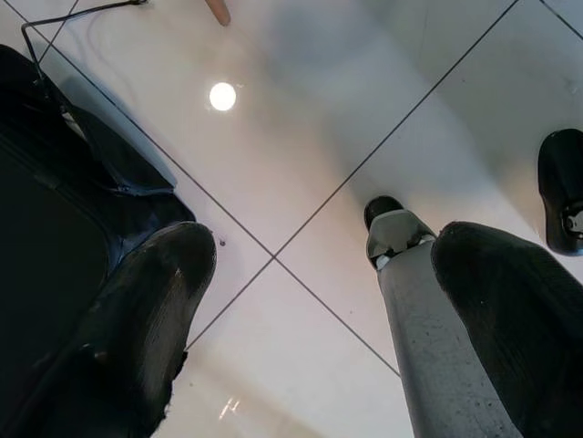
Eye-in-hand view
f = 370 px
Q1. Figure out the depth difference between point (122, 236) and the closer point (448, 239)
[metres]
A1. 0.385

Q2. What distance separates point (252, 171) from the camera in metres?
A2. 0.660

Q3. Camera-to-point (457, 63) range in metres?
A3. 0.584

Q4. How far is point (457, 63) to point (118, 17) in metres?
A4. 0.585

